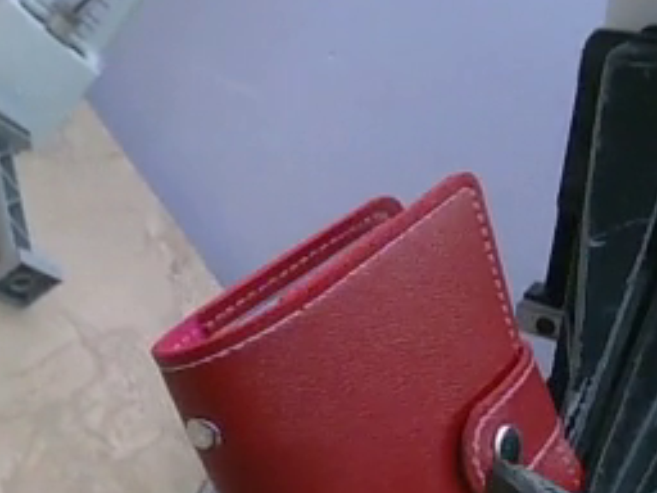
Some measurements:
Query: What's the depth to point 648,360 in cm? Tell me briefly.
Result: That's 23.5 cm.
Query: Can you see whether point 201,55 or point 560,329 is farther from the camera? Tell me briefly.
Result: Farther: point 201,55
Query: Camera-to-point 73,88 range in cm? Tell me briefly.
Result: It's roughly 62.5 cm from the lens.
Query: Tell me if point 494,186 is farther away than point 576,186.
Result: Yes.
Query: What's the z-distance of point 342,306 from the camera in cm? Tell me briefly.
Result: Close to 17.1 cm.
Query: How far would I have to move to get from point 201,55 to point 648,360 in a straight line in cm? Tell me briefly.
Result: About 59.0 cm.
